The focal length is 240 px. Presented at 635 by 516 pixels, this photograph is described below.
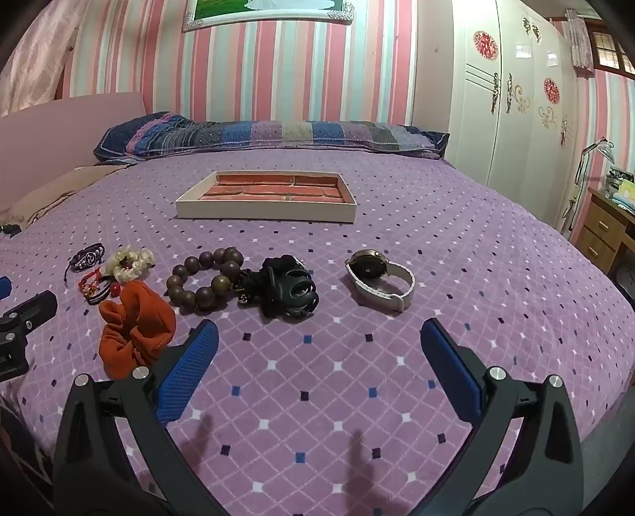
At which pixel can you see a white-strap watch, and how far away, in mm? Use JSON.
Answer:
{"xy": [381, 282], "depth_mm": 281}

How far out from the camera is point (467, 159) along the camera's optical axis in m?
1.283

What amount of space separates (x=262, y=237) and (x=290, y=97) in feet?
5.609

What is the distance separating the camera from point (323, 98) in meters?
1.617

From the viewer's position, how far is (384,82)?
1545 mm

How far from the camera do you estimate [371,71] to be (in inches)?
59.01

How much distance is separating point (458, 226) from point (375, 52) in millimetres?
1792

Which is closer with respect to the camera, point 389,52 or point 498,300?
point 498,300

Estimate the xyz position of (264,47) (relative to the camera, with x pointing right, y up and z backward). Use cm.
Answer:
(-39.8, 157.9, -135.6)

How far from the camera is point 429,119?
141.3cm

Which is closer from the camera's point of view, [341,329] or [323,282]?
[341,329]

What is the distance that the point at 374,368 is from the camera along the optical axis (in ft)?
0.597

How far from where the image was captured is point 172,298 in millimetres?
220

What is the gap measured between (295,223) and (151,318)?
298mm

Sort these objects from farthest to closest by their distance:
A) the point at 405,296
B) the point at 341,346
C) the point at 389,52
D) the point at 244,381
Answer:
the point at 389,52, the point at 405,296, the point at 341,346, the point at 244,381

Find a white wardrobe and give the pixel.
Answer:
(512,99)

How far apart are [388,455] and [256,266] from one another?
0.806 feet

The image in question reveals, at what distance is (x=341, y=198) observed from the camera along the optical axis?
548 mm

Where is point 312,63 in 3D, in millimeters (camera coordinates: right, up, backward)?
(-33, 1441, -1458)
